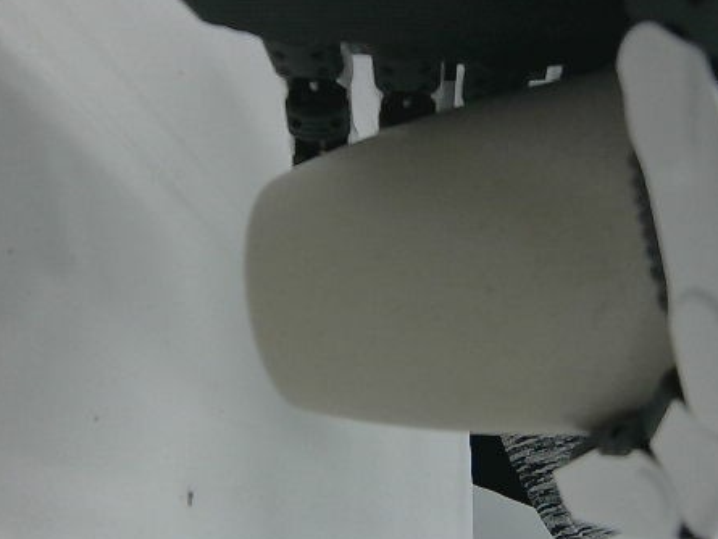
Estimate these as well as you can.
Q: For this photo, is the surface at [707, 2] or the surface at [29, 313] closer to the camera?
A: surface at [707, 2]
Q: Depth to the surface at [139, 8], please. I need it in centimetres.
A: 34.3
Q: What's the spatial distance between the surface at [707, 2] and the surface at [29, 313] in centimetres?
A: 24.4
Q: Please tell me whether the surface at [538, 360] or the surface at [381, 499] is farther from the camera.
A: surface at [381, 499]
